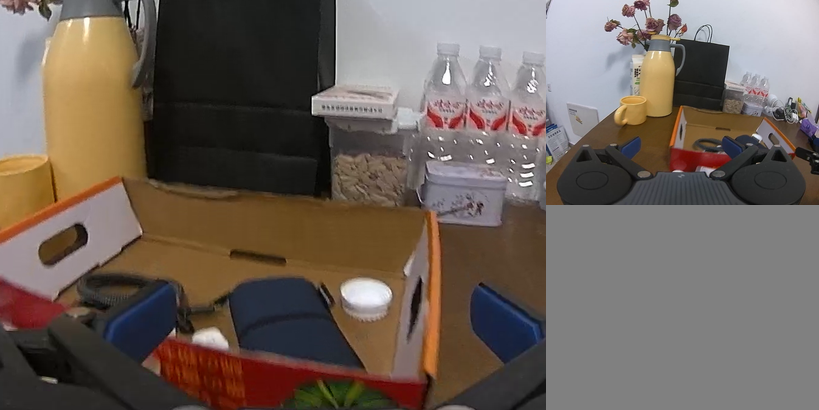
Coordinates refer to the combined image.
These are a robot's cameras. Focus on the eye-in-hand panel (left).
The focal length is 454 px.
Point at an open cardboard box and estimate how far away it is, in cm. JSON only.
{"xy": [275, 226], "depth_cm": 43.0}
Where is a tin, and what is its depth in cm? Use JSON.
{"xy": [464, 202], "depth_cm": 54.8}
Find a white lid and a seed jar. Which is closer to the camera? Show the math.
White lid: at (365, 296), depth ≈ 35.0 cm
Seed jar: at (367, 159), depth ≈ 56.7 cm
Depths: 35.0 < 56.7
Answer: white lid
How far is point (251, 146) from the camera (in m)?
0.609
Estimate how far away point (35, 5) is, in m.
0.553
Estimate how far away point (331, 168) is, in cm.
59.0
